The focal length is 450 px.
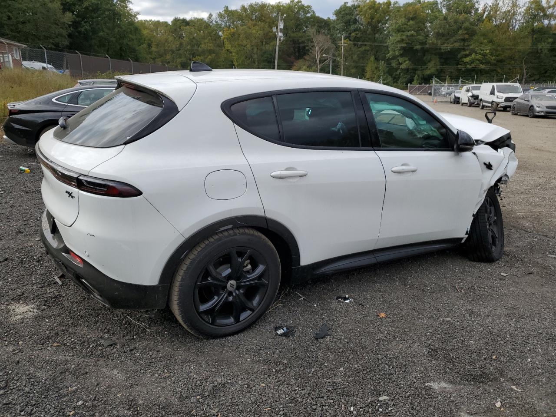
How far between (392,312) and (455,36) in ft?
282

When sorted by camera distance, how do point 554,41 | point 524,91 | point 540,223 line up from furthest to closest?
1. point 554,41
2. point 524,91
3. point 540,223

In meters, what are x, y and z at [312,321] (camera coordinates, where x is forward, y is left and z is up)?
(3.33, -0.25, -0.84)

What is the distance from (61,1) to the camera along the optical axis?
172 ft

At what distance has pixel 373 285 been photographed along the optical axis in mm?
3938

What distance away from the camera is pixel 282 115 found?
3127 millimetres

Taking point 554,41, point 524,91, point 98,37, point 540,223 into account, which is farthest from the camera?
point 554,41

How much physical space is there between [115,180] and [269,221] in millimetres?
997

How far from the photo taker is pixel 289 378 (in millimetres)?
2695

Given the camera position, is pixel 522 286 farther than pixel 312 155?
Yes

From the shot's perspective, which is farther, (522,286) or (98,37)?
(98,37)

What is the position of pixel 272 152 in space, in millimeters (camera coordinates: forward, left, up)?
(2992, 39, 372)

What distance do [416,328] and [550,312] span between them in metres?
1.19

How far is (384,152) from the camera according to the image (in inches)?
138

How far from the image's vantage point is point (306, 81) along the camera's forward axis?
11.0 feet

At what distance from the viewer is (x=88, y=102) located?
9.51m

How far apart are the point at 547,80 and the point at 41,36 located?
7441cm

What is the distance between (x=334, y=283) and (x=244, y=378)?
149 centimetres

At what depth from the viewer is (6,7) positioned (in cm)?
4512

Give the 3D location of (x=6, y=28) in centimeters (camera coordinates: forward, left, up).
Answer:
(4547, 2751, 1819)

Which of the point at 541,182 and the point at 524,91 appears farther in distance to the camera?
the point at 524,91

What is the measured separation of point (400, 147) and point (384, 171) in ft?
1.10

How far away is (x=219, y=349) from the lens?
2949mm
